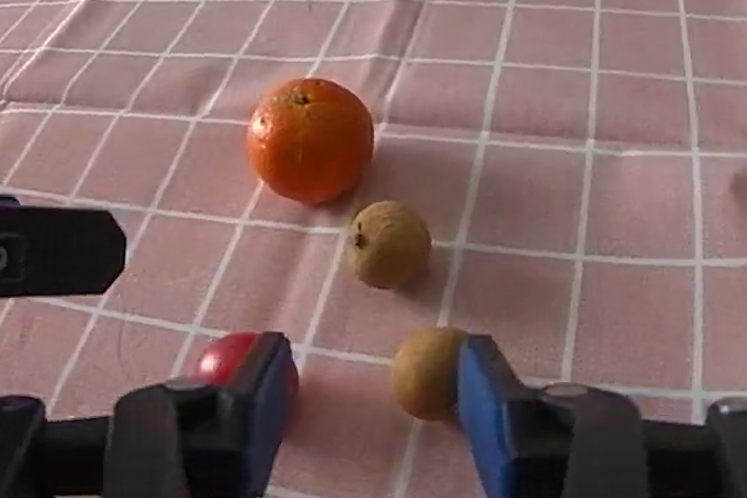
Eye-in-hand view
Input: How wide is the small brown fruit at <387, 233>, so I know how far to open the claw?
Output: Around 2.4 cm across.
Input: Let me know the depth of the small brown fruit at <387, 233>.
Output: Its depth is about 23.4 cm.
